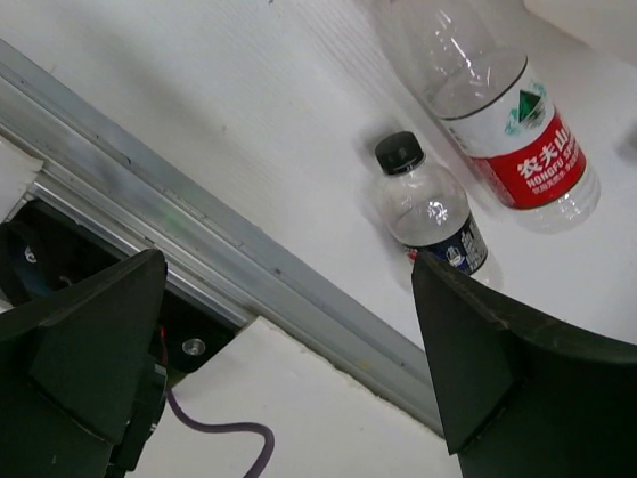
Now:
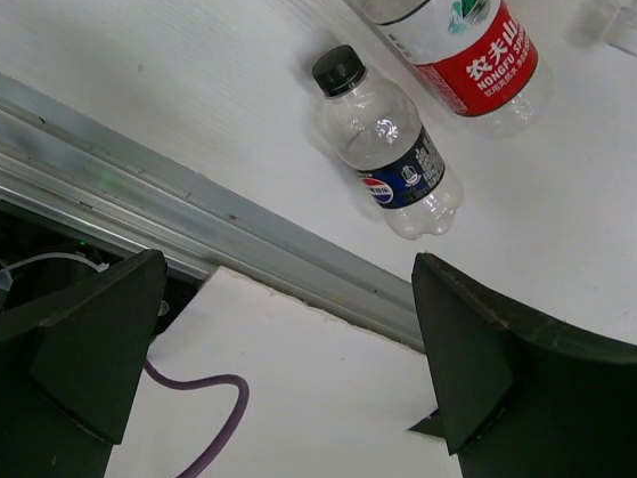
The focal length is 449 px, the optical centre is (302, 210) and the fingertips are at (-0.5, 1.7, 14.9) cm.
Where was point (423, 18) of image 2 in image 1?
[482, 118]
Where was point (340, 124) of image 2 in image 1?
[392, 200]
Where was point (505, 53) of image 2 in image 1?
[555, 157]
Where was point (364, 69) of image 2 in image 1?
[422, 154]
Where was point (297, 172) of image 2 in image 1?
[346, 238]
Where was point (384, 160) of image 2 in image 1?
[431, 239]
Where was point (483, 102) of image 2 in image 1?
[531, 198]
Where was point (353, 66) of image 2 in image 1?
[413, 151]
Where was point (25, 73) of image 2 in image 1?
[125, 120]
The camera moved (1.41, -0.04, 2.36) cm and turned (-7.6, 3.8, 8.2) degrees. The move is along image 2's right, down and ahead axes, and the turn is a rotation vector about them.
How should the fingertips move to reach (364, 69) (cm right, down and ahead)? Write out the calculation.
Match in image 1: (422, 154)
Lens distortion: small
Corrected for the turn = (422, 154) rotated by (7.6, -3.8, -8.2) degrees = (380, 79)
Disparity in x = 380 − 364 = 16 px
Pixels from centre = 380 − 302 = 78 px
Depth = (focal length × move right − pixels from centre × move ahead) / disparity = (449 × 1.41 − 78 × 2.36) / 16 = (633.09 − 184.08) / 16 = 449.01 / 16 = 28.1 cm
Right of the camera = (x − centre x) × depth / focal length = (364 − 302) × 28.1 / 449 = 3.9 cm
Down from the camera = (y − centre y) × depth / focal length = (69 − 210) × 28.1 / 449 = -8.8 cm
Offset = (right, down, depth) − fingertips = (3.9, -8.8, 28.1) − (-0.5, 1.7, 14.9) = (4.4, -10.5, 13.2) cm
Would closing now pinch that exact spot? no
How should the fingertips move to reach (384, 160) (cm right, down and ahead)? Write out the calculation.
Match in image 1: (431, 239)
Lens distortion: small
Corrected for the turn = (431, 239) rotated by (7.6, -3.8, -8.2) degrees = (398, 163)
Disparity in x = 398 − 384 = 14 px
Pixels from centre = 398 − 302 = 96 px
Depth = (focal length × move right − pixels from centre × move ahead) / disparity = (449 × 1.41 − 96 × 2.36) / 14 = (633.09 − 226.56) / 14 = 406.53 / 14 = 29.0 cm
Right of the camera = (x − centre x) × depth / focal length = (384 − 302) × 29.0 / 449 = 5.3 cm
Down from the camera = (y − centre y) × depth / focal length = (160 − 210) × 29.0 / 449 = -3.2 cm
Offset = (right, down, depth) − fingertips = (5.3, -3.2, 29.0) − (-0.5, 1.7, 14.9) = (5.8, -4.9, 14.1) cm
Would closing now pinch that exact spot? no
